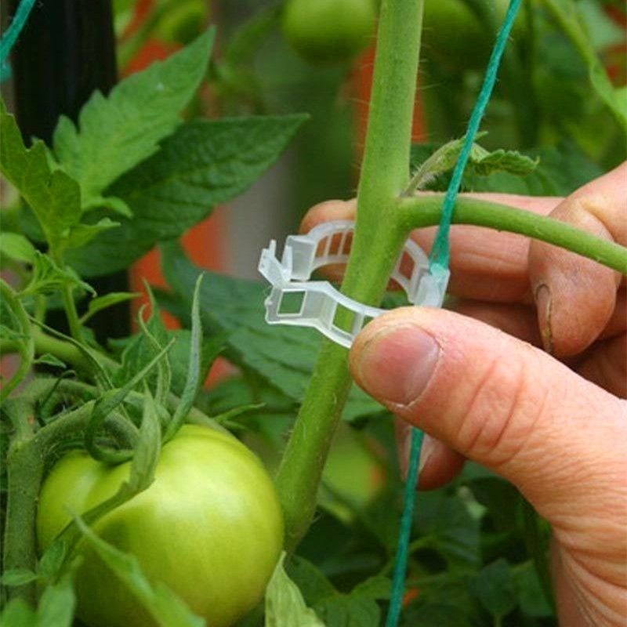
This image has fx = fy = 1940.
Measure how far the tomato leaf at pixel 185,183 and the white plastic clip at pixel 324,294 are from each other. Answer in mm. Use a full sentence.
A string stretched from the tomato leaf at pixel 185,183 to the white plastic clip at pixel 324,294 would measure 91 millimetres.
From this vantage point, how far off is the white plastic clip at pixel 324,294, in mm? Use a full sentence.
The depth of the white plastic clip at pixel 324,294 is 363 millimetres.
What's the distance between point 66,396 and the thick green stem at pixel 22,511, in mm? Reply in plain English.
Straight-line distance, point 66,396 to the thick green stem at pixel 22,511: 26 millimetres.
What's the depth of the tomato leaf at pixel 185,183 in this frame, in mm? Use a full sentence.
The camera sees the tomato leaf at pixel 185,183 at a depth of 444 millimetres.
